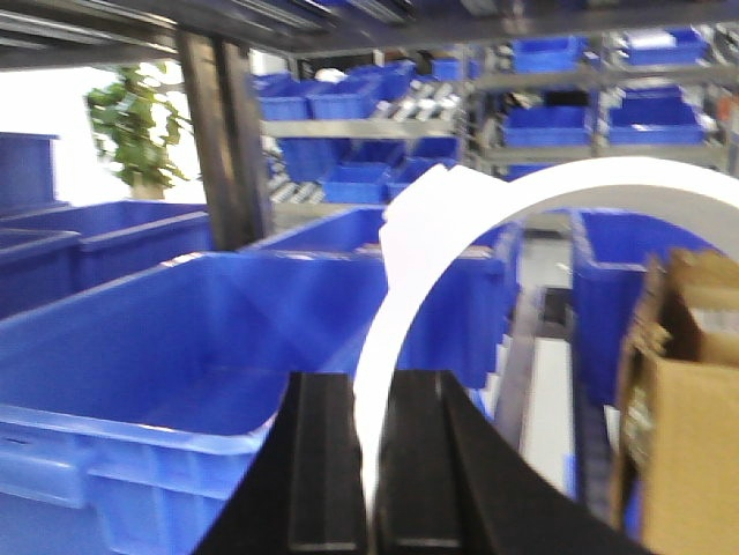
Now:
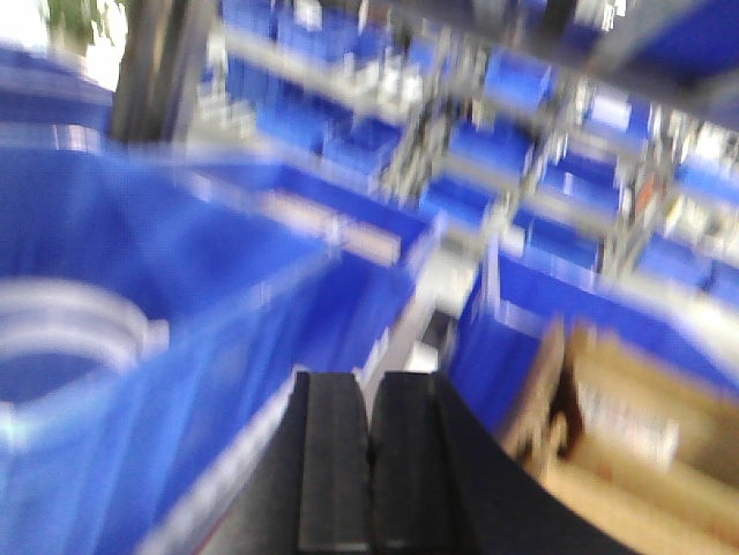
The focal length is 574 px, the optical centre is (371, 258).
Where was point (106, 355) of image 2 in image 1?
hidden
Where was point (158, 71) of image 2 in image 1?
[233, 179]
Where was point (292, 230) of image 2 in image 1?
hidden
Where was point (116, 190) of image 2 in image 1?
[239, 284]
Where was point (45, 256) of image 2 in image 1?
[205, 357]
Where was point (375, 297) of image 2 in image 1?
[480, 293]
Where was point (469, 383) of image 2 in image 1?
[595, 338]
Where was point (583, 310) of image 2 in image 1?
[690, 239]
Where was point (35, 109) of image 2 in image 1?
[154, 248]
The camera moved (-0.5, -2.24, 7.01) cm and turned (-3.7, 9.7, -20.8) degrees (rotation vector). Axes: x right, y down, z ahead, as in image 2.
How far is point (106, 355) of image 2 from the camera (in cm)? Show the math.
In image 1: hidden, so can't triangulate
Depth: about 51.5 cm
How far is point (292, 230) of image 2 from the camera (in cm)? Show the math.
In image 1: hidden, so can't triangulate
Depth: about 57.2 cm
